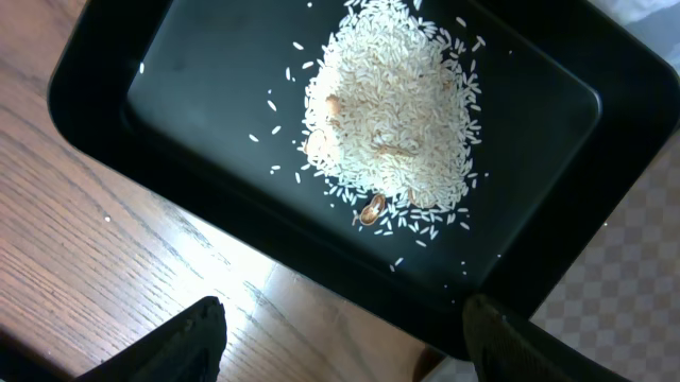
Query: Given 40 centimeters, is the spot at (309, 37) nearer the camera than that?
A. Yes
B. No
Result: A. Yes
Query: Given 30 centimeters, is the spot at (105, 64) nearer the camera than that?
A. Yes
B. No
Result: A. Yes
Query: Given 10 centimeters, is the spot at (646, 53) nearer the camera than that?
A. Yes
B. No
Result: B. No
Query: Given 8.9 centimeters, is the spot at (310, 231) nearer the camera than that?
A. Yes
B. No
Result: B. No
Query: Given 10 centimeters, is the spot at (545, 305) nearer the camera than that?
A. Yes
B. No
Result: B. No
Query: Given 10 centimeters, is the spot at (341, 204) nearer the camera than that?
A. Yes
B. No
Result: B. No
